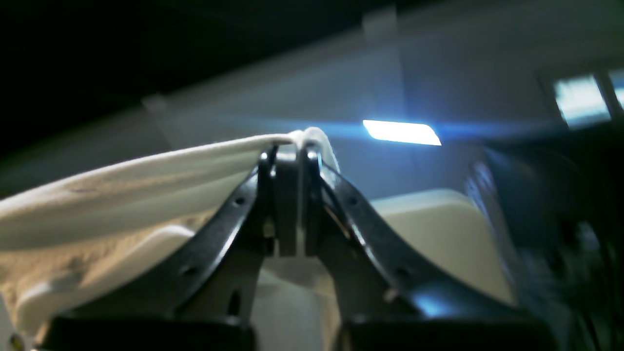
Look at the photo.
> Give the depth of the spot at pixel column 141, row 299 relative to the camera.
5.0 centimeters
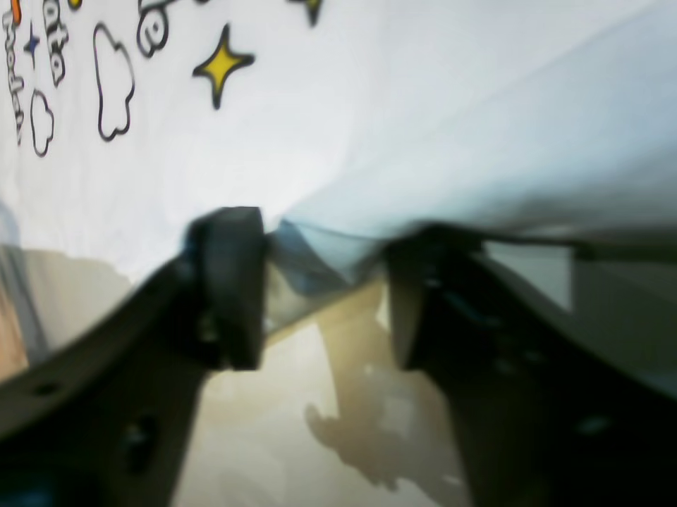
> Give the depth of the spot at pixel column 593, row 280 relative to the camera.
9.1 centimeters
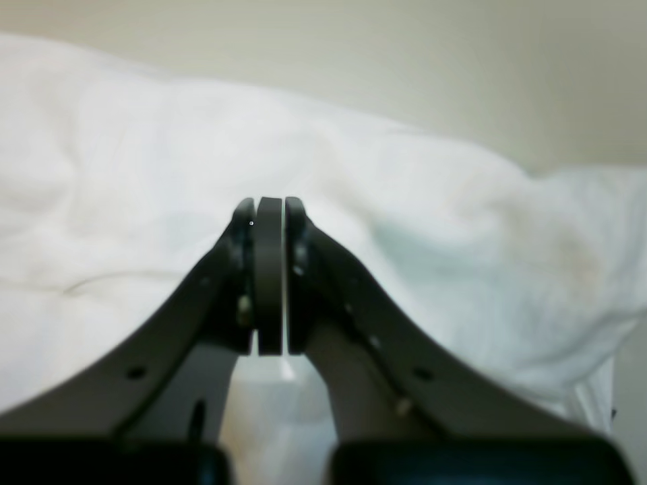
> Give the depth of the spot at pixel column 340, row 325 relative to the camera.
7.7 centimeters
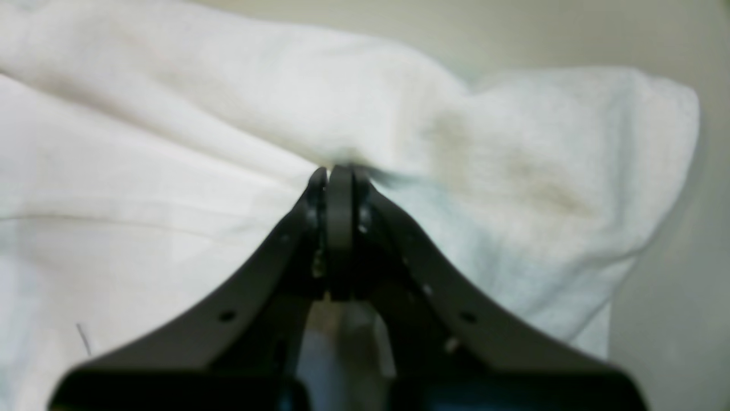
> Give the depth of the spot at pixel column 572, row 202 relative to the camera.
12.3 centimeters
